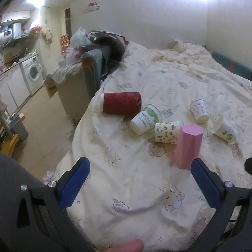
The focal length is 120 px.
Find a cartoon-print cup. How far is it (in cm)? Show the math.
Pixel: (167, 132)
Edge pixels: (167, 122), (167, 143)
Apparent size = 143 - 122 = 21 px
Actual size ≈ 5.8 cm
Depth = focal length × actual size / apparent size = 120 × 5.8 / 21 = 33.1 cm
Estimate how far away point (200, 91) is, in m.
0.567
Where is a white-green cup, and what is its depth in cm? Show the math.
Pixel: (146, 122)
Edge pixels: (133, 131), (158, 109)
Apparent size = √((158 - 133)² + (131 - 109)²) = 33 px
Actual size ≈ 9.6 cm
Depth = focal length × actual size / apparent size = 120 × 9.6 / 33 = 34.9 cm
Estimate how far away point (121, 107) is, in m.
0.361
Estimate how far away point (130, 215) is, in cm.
16.3
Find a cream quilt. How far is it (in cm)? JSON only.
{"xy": [139, 194], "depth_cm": 20.2}
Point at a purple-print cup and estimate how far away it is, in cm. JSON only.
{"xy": [199, 110], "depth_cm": 38.9}
